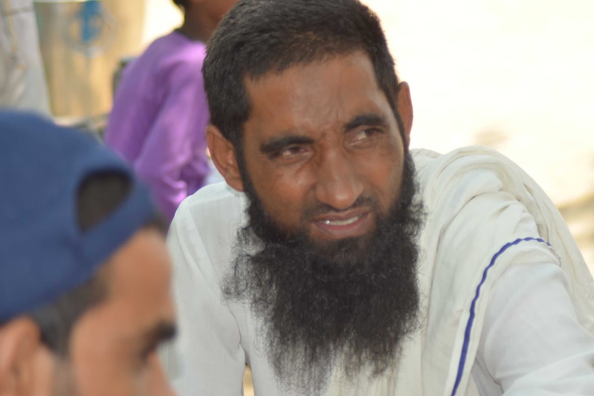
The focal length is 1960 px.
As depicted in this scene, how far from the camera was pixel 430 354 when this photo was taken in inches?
208

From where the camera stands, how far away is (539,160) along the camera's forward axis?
48.9 ft

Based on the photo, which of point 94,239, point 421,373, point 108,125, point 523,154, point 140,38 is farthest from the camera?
point 140,38

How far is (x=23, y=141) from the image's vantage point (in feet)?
8.34

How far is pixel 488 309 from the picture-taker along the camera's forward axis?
5.00m

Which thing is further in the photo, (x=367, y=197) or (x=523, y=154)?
(x=523, y=154)

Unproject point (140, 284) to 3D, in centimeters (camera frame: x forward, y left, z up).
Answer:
(265, 21, -12)

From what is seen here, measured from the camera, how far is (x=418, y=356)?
5.34 meters

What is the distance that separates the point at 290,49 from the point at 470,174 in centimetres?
63

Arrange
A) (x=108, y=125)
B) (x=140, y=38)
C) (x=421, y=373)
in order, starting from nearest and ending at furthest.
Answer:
(x=421, y=373), (x=108, y=125), (x=140, y=38)

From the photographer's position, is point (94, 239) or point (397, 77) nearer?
point (94, 239)

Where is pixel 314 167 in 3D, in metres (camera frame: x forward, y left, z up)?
(5.43, -0.05, 0.08)

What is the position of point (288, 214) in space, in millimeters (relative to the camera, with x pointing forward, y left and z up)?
(5629, 26, -47)

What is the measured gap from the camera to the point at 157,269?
8.89 feet

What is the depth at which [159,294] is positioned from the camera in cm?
272

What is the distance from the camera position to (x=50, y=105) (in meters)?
18.0

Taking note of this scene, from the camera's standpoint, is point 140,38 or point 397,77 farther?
point 140,38

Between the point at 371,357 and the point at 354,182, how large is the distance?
50cm

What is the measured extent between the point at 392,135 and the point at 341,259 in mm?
376

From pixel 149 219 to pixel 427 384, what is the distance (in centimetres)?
265

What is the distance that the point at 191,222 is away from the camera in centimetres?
626

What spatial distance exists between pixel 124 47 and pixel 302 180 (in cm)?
1244

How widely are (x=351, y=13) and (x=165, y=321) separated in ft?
10.1
